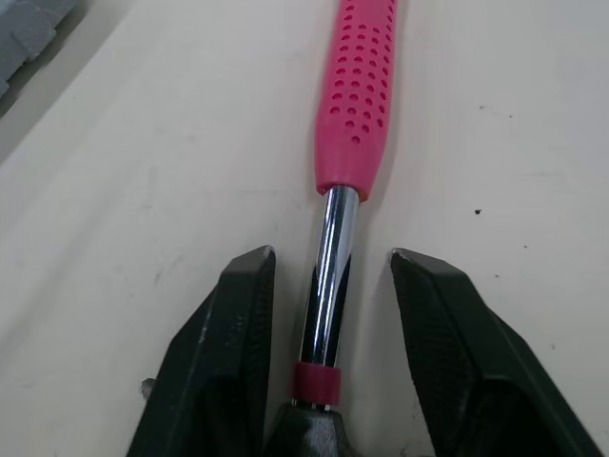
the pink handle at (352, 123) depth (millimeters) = 114
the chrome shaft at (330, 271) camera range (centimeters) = 10.1
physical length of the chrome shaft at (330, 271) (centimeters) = 5.0
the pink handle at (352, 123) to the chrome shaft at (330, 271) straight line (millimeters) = 47
